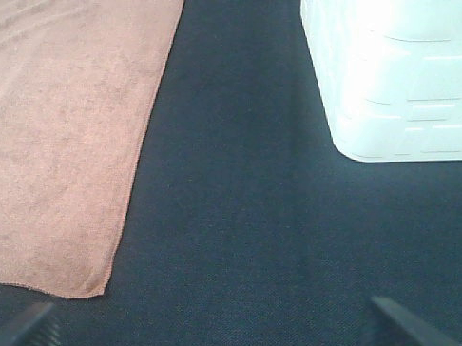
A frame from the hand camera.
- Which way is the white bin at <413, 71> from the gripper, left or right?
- Right.
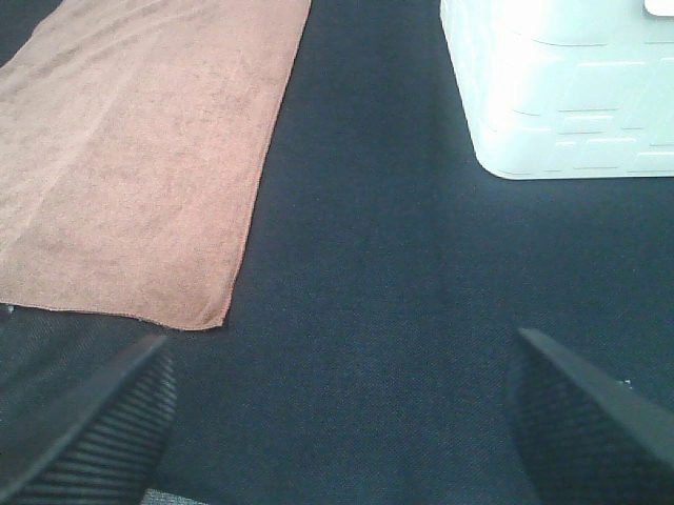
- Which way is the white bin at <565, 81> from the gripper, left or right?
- Right.
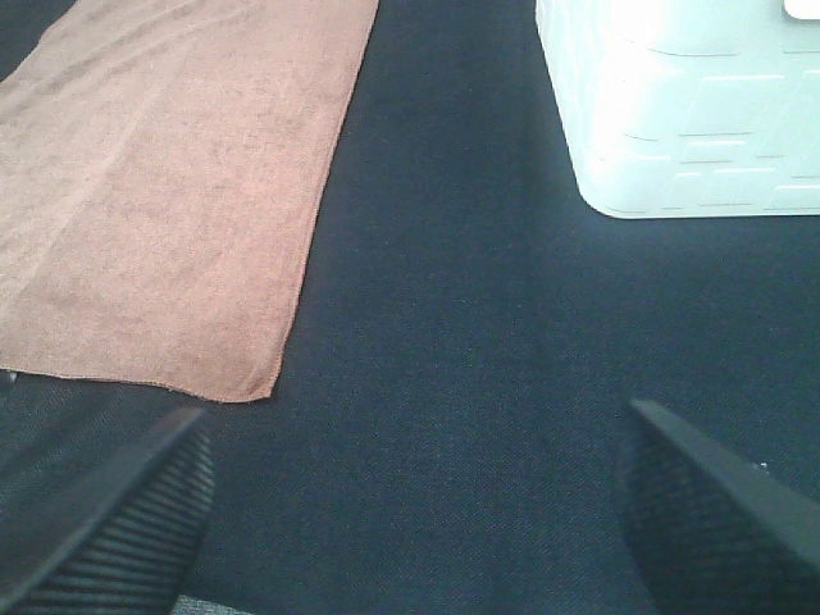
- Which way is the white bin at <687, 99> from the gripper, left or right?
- Right.
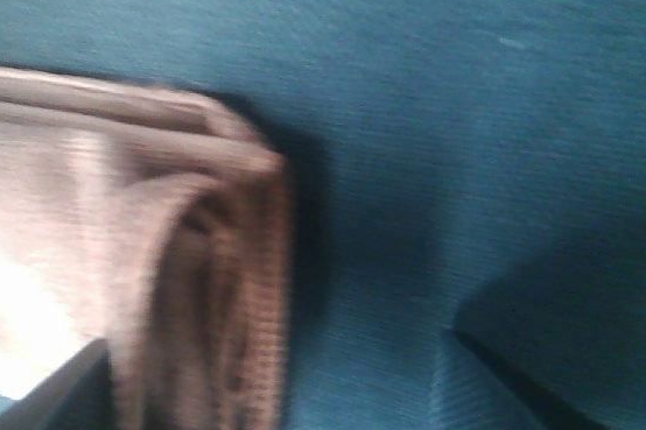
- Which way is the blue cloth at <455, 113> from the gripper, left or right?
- Right.
